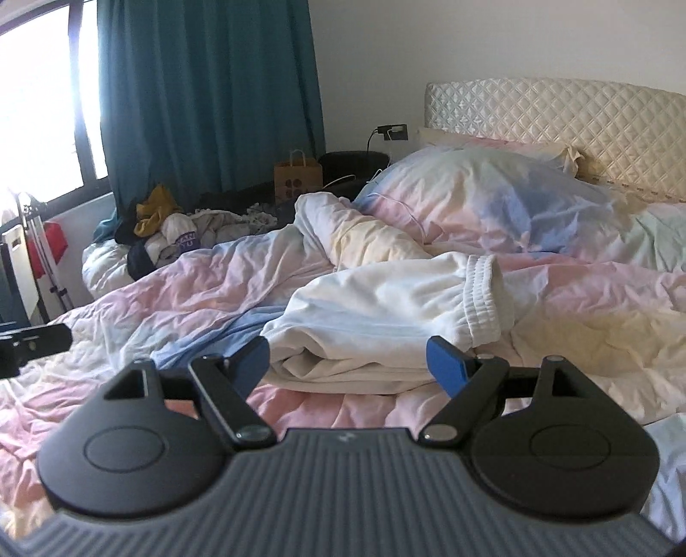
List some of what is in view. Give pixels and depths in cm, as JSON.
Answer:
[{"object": "ribbed elastic waistband", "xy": [482, 300], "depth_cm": 36.3}, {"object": "crumpled cotton duvet", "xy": [180, 300], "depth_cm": 64.5}, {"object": "plump pillow", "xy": [493, 206], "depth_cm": 66.3}, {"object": "quilted headboard", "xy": [579, 124], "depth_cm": 72.6}]

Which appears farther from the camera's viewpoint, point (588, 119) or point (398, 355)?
point (588, 119)

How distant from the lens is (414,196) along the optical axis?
78.5 centimetres

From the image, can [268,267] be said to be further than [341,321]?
Yes

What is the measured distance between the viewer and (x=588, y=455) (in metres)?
0.040

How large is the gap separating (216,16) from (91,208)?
1314mm

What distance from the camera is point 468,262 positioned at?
16.39 inches

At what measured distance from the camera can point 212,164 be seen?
1.635 metres

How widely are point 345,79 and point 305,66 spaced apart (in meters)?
0.338

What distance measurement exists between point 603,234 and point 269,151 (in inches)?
70.20

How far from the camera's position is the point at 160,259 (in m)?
1.150

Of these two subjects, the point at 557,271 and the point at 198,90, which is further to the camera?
the point at 198,90

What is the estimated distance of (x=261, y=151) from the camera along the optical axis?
5.881 feet

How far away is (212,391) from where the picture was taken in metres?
0.071

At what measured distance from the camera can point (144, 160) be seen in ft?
4.360

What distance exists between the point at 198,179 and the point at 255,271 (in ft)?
3.953

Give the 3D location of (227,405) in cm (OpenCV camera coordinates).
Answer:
(-2.9, 3.2, 6.6)

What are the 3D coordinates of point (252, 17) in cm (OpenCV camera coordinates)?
(-59.8, -153.4, 143.7)
